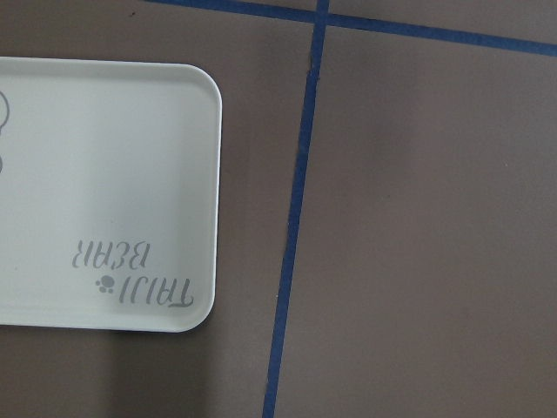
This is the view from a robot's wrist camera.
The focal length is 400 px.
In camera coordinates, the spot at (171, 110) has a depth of thirty-four centimetres.
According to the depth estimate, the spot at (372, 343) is thirty-six centimetres from the camera.
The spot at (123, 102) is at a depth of thirty-four centimetres.
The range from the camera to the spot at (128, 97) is thirty-four centimetres.
